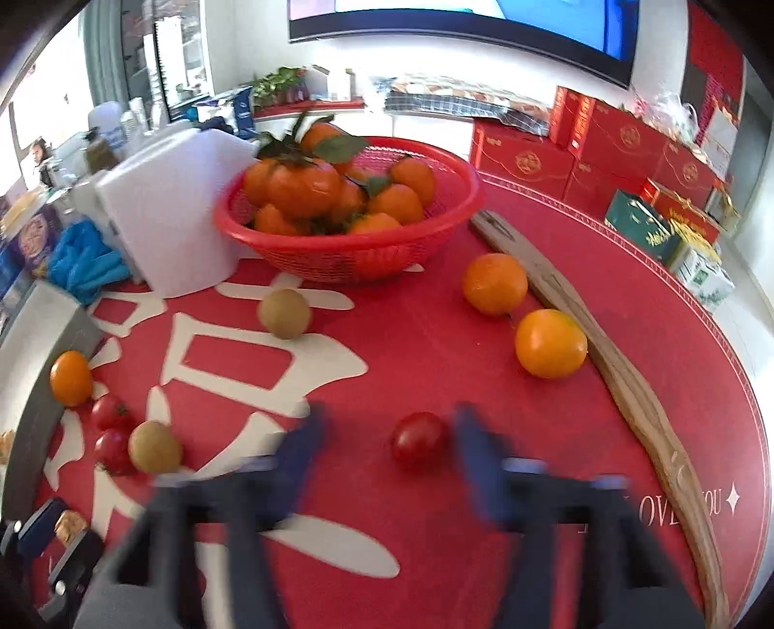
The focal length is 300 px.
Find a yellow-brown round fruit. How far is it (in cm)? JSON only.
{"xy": [283, 311], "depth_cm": 13.7}
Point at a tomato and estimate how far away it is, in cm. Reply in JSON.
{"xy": [420, 442], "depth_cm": 10.4}
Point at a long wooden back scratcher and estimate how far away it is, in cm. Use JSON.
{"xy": [632, 394], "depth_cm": 12.0}
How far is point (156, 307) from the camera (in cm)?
16.6
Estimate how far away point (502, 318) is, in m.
0.162
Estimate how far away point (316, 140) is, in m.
0.150
